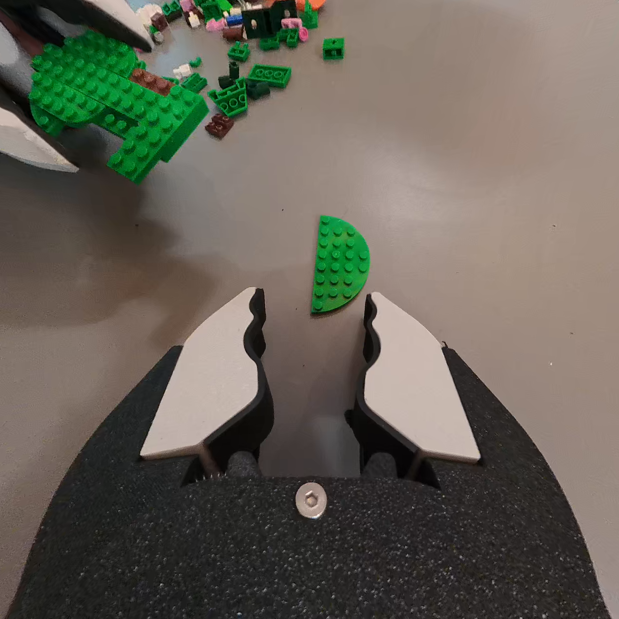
What distance separates the spot at pixel (235,12) from the camera? A rough figure will do.

I'd say 24 cm.

distance camera the spot at pixel (204,383)
A rough figure will do.

Roughly 8 cm.

Tell me which of the spot at pixel (282,207) and the spot at pixel (436,373) sits nearer to the lens.

The spot at pixel (436,373).

how far the spot at pixel (468,123) from the spot at pixel (436,373)
A rough figure will do.

That's roughly 19 cm.

